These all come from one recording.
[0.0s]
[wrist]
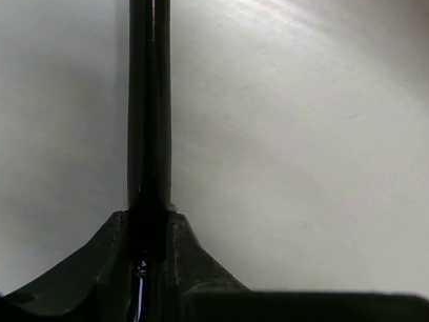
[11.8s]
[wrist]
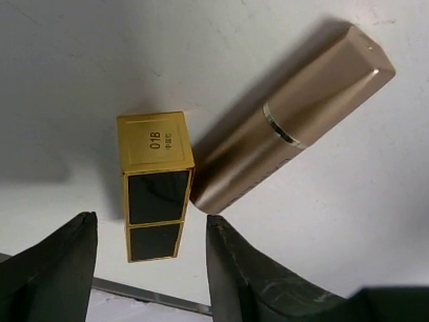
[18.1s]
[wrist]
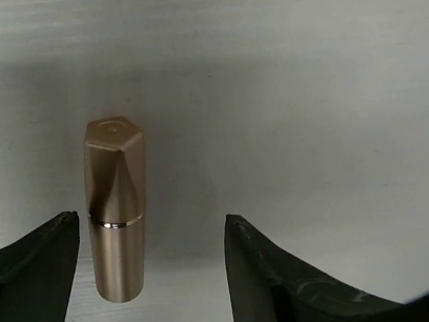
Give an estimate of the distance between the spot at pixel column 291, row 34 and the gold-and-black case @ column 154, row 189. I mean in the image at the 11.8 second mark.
It comes to 0.061 m.
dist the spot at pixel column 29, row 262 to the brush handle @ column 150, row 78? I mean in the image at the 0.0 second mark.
~0.088 m
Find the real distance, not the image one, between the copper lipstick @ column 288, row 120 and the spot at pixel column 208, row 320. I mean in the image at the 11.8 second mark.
Just about 0.298 m.
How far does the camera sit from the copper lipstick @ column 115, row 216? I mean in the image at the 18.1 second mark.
The camera is 0.135 m from the copper lipstick @ column 115, row 216.
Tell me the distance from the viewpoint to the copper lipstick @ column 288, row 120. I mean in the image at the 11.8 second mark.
It's roughly 0.128 m from the lens.
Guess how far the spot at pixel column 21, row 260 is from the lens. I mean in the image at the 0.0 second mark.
0.153 m, roughly.
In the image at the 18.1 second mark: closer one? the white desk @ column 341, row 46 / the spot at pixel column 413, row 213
That's the white desk @ column 341, row 46.
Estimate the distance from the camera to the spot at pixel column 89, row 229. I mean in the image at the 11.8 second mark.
Around 0.134 m.
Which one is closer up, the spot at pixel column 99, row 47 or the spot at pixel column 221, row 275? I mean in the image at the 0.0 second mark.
The spot at pixel column 221, row 275 is closer.
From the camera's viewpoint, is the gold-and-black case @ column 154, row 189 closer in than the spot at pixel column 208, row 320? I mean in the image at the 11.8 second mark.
yes
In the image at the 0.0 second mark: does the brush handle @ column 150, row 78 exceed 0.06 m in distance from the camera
yes
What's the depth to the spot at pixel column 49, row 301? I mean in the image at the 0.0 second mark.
That's 0.067 m.
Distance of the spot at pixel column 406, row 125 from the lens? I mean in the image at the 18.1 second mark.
About 0.164 m from the camera.
